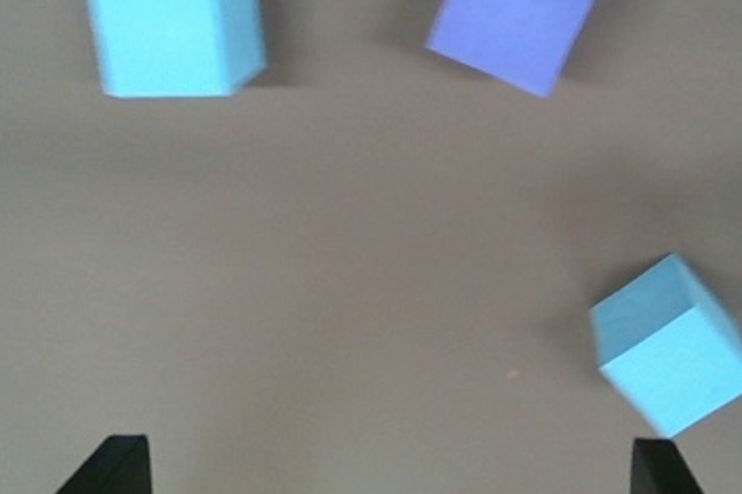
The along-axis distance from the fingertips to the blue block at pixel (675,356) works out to 25.4cm.
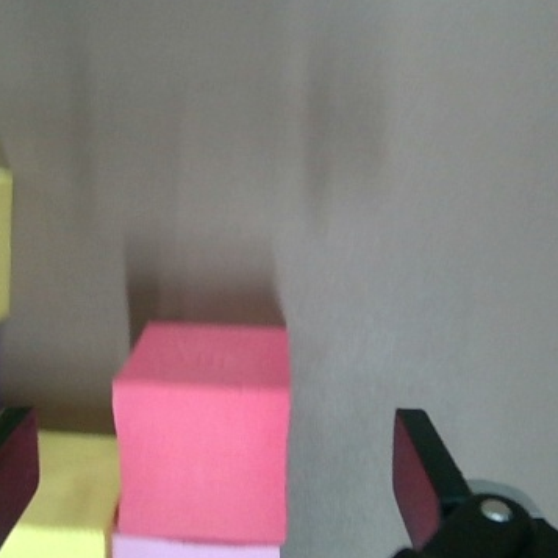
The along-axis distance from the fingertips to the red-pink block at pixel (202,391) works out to 3.2cm.
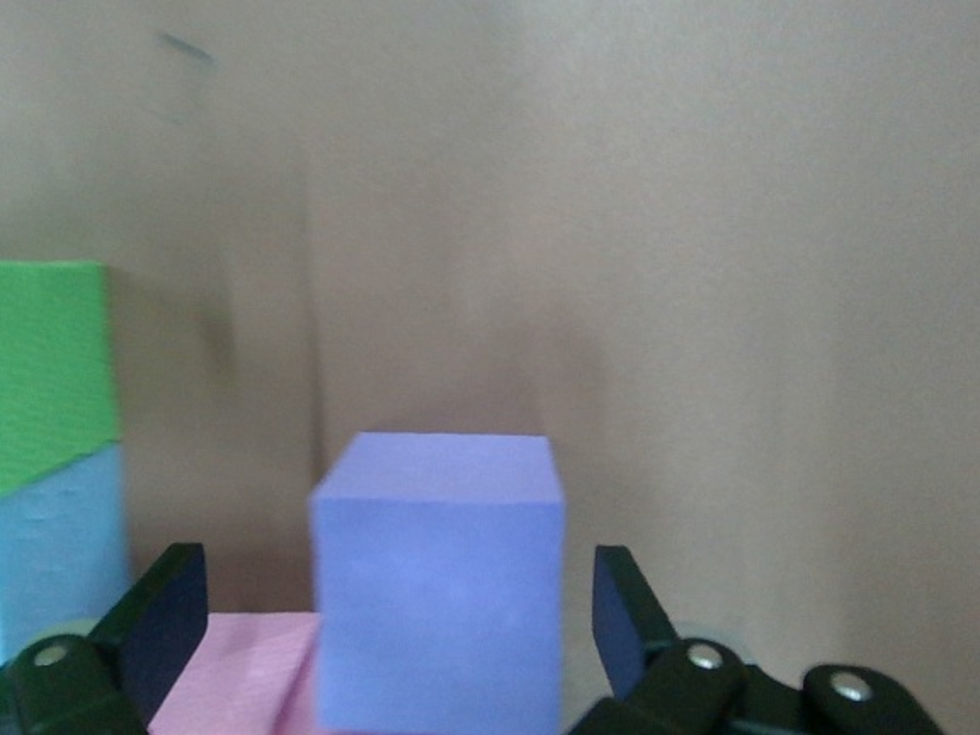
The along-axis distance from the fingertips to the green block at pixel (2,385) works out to 0.8cm.
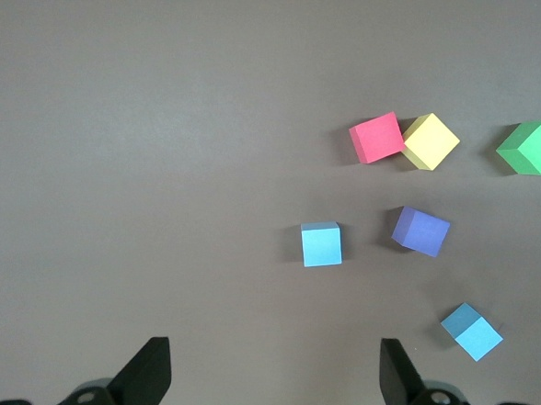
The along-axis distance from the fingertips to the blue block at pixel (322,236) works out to 40.0cm.
